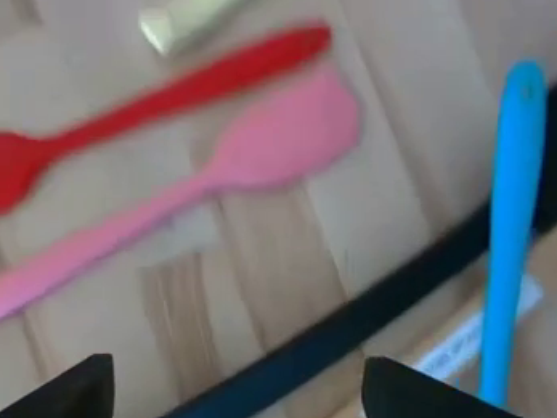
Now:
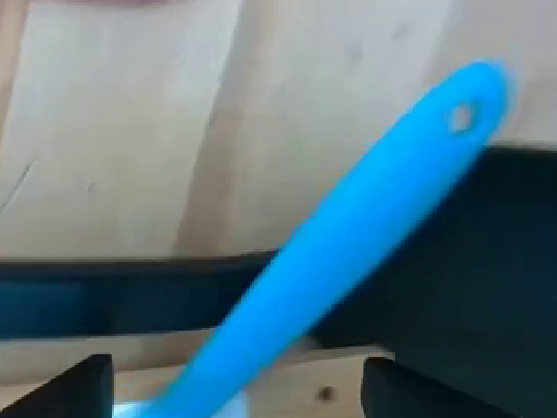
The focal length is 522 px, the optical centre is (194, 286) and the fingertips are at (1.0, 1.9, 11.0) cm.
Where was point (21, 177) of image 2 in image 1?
[346, 256]
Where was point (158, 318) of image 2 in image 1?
[452, 266]
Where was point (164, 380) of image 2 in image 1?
[486, 295]
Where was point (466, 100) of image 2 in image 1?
[526, 82]
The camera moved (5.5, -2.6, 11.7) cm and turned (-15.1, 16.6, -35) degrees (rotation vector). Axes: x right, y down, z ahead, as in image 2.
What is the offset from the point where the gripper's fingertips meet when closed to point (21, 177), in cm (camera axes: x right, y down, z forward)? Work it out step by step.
In image 1: (346, 256)
Lens distortion: small
Without the rotation = (346, 256) rotated by (15.1, -16.6, 35) degrees = (232, 174)
Disparity in x = 232 - 21 = 211 px
Pixels from centre = 232 - 194 = 38 px
Depth = (focal length * move right - pixels from centre * move ahead) / disparity = (522 * 5.5 - 38 * 11.7) / 211 = (2871 - 444.6) / 211 = 2426.4 / 211 = 11.5 cm
Right of the camera = (x - centre x) * depth / focal length = (21 - 194) * 11.5 / 522 = -3.8 cm
Down from the camera = (y - centre y) * depth / focal length = (177 - 286) * 11.5 / 522 = -2.4 cm
Offset = (right, down, depth) - fingertips = (-3.8, -2.4, 11.5) - (1.0, 1.9, 11.0) = (-4.8, -4.3, 0.5) cm
Between the fingers? no
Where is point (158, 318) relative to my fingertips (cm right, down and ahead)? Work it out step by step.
In image 1: (452, 266)
Lens distortion: small
Without the rotation = (452, 266) rotated by (15.1, -16.6, 35) degrees = (300, 239)
Disparity in x = 300 - 158 = 142 px
Pixels from centre = 300 - 194 = 106 px
Depth = (focal length * move right - pixels from centre * move ahead) / disparity = (522 * 5.5 - 106 * 11.7) / 142 = (2871 - 1240.2) / 142 = 1630.8 / 142 = 11.5 cm
Right of the camera = (x - centre x) * depth / focal length = (158 - 194) * 11.5 / 522 = -0.8 cm
Down from the camera = (y - centre y) * depth / focal length = (318 - 286) * 11.5 / 522 = 0.7 cm
Offset = (right, down, depth) - fingertips = (-0.8, 0.7, 11.5) - (1.0, 1.9, 11.0) = (-1.8, -1.2, 0.5) cm
Between the fingers? maybe
